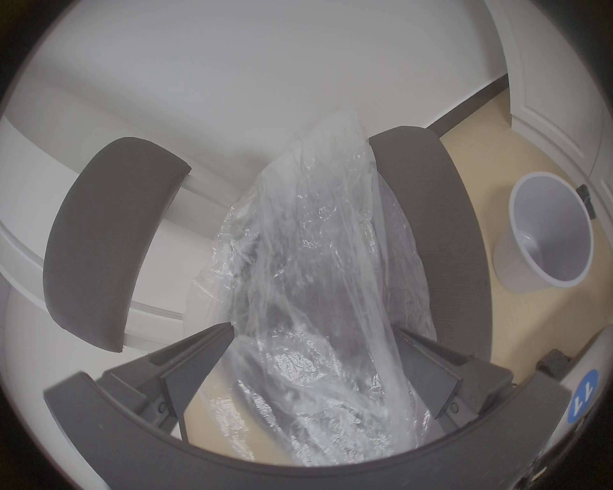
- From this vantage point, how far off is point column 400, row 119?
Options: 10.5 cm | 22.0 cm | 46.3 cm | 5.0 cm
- 46.3 cm
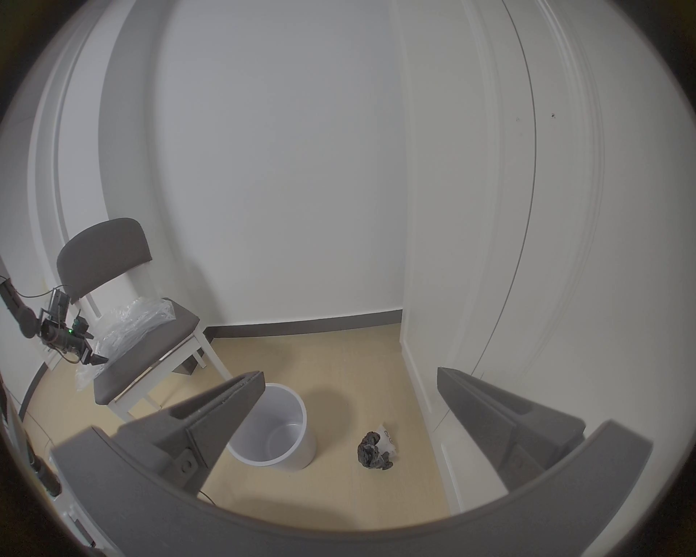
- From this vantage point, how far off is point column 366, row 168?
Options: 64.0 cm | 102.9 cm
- 64.0 cm
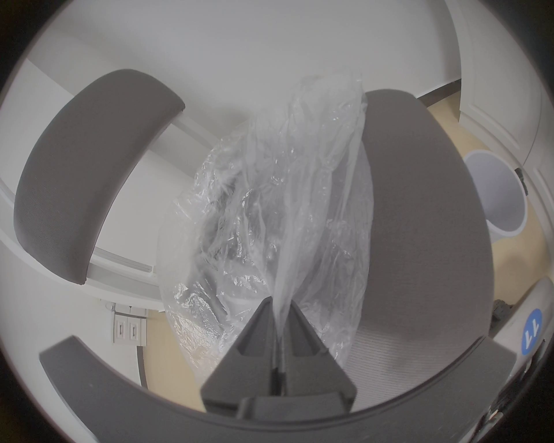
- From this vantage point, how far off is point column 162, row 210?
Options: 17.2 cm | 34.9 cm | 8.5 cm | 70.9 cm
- 34.9 cm
